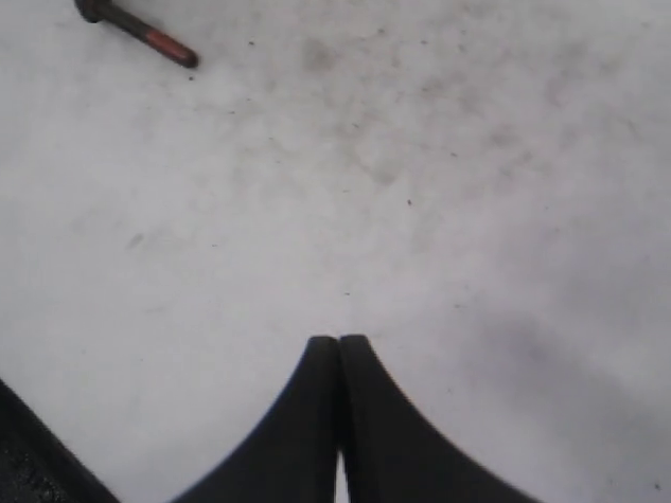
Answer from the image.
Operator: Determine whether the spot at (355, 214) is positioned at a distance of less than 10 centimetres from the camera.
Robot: No
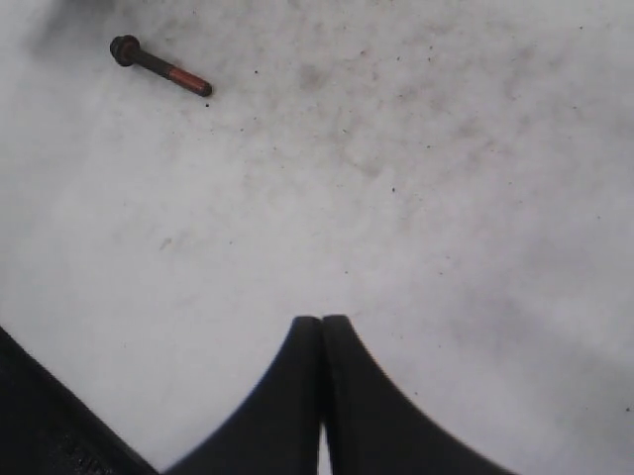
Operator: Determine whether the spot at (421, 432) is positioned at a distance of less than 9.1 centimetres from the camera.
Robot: Yes
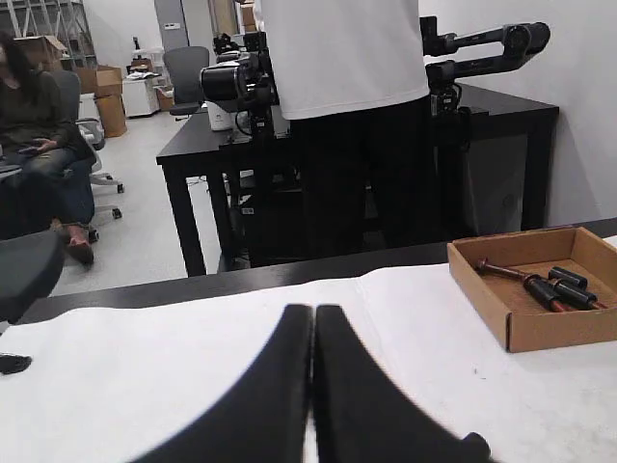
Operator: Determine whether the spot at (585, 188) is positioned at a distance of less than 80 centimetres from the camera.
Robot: No
